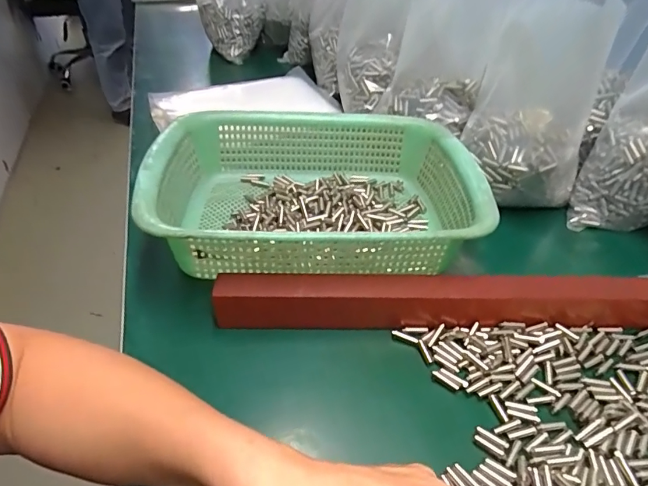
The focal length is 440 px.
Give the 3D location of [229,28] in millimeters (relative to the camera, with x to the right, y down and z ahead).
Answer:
(-169, -385, 797)

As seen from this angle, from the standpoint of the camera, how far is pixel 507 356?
1.092 ft

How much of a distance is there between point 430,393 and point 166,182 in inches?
11.07

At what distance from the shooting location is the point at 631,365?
33.0cm

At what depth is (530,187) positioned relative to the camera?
45.2cm

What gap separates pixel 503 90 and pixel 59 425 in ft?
1.548

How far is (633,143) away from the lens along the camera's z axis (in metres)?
0.421

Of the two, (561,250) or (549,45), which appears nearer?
(549,45)

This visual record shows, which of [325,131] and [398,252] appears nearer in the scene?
[398,252]

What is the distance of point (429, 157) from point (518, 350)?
235mm

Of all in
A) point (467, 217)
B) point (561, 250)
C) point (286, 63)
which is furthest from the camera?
point (286, 63)

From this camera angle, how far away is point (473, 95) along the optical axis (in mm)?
503

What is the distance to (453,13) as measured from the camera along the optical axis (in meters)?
0.472

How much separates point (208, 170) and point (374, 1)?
324mm

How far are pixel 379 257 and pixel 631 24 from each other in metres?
0.380

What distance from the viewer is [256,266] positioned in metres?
0.360

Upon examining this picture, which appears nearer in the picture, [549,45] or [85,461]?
[85,461]

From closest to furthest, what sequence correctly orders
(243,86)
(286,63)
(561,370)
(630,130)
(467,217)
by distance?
(561,370)
(467,217)
(630,130)
(243,86)
(286,63)

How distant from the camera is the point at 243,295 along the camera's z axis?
1.085 ft

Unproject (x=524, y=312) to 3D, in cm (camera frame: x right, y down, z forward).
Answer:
(16.4, 5.7, 35.4)

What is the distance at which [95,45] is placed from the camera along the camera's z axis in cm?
202.4

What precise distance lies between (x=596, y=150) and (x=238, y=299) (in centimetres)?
41.0

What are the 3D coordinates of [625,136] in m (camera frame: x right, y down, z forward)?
(0.302, -0.106, 0.432)
